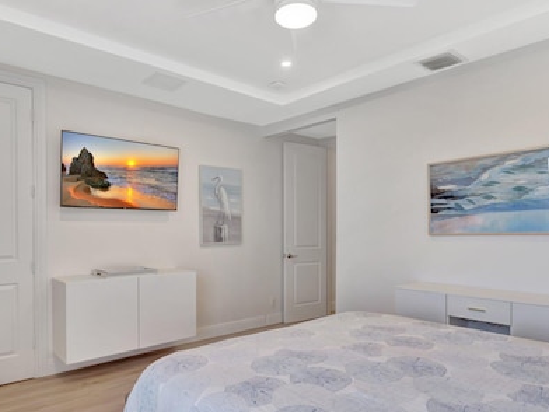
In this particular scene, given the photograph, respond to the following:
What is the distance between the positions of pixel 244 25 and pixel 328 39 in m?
0.62

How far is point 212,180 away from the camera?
434 centimetres

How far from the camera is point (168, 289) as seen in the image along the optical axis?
358 centimetres

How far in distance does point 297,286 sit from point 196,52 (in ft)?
10.1

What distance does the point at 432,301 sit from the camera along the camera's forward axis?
2.94 metres

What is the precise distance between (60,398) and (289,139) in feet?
12.2

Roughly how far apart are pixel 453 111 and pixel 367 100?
801mm

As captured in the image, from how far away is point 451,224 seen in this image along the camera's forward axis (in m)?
3.18

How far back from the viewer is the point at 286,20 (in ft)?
6.63

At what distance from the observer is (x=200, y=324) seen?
4177mm

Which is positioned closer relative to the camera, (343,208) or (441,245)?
(441,245)

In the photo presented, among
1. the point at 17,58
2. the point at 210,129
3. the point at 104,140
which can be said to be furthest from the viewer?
the point at 210,129

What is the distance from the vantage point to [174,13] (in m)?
2.51

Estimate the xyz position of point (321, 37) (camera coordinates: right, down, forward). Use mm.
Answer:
(318, -1160, 2850)

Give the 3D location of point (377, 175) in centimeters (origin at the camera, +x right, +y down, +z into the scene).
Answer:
(93, -26, 369)

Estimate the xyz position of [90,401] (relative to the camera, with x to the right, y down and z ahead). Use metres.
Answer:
(-1.29, 1.37, 2.67)

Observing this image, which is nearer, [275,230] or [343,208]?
[343,208]

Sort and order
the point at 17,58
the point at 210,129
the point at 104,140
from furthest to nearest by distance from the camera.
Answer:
the point at 210,129
the point at 104,140
the point at 17,58

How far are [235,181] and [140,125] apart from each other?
4.02ft

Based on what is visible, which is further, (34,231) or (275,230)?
(275,230)

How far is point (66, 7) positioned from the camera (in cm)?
240

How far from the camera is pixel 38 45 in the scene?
2661mm

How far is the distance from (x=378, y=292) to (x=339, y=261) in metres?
0.49
